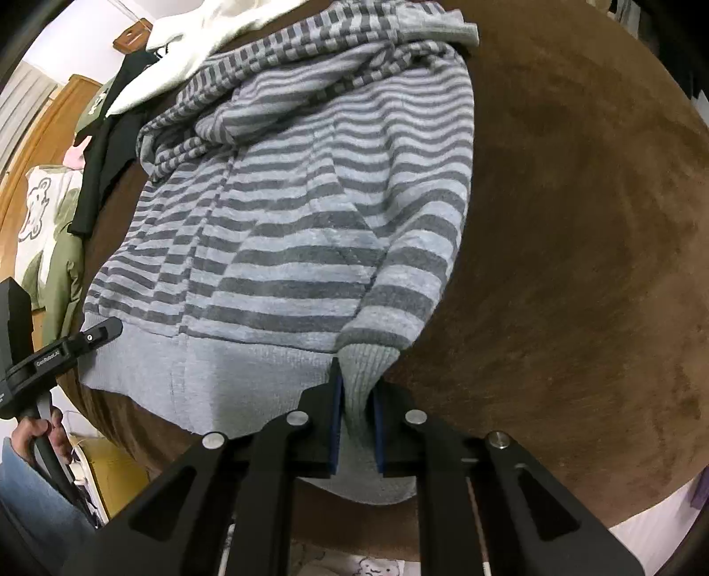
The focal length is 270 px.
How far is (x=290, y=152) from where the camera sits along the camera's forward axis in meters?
0.194

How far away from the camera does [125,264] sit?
229 mm

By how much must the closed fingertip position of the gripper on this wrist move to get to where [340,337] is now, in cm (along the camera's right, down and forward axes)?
(-0.7, -1.5, 0.6)

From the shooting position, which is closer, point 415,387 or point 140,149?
point 415,387

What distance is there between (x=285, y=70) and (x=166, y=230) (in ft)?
0.649

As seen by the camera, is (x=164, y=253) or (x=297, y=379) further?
(x=164, y=253)

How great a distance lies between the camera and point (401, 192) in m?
0.146

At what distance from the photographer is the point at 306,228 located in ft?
0.521

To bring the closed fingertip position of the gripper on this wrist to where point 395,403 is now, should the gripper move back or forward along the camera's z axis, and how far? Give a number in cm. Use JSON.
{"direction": "back", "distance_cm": 4.0}

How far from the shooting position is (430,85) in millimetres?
169

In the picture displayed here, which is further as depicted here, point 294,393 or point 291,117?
point 291,117

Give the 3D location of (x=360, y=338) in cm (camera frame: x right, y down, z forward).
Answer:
(0.4, 2.0, 12.5)

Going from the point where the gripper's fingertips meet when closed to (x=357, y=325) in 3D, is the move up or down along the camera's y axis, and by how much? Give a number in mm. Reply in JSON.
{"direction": "up", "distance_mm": 22}

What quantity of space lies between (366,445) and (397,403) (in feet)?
0.100

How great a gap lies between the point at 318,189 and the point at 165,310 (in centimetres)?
15.8

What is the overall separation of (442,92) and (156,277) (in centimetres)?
29.8

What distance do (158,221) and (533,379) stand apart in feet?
1.163

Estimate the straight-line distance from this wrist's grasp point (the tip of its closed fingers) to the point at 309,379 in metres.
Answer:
0.025

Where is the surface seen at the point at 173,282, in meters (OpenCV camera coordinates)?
(-0.152, -0.010, 0.196)

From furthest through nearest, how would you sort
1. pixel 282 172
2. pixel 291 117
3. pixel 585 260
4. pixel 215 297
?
1. pixel 291 117
2. pixel 282 172
3. pixel 215 297
4. pixel 585 260

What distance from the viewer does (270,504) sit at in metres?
0.045

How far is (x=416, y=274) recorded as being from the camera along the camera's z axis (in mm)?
126

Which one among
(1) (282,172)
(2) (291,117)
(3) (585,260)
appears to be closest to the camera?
(3) (585,260)

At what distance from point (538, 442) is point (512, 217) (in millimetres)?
127

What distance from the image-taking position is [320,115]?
0.200m

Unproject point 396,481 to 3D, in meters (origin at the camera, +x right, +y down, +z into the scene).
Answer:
(0.019, 0.084, 0.099)

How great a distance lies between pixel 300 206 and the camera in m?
0.167
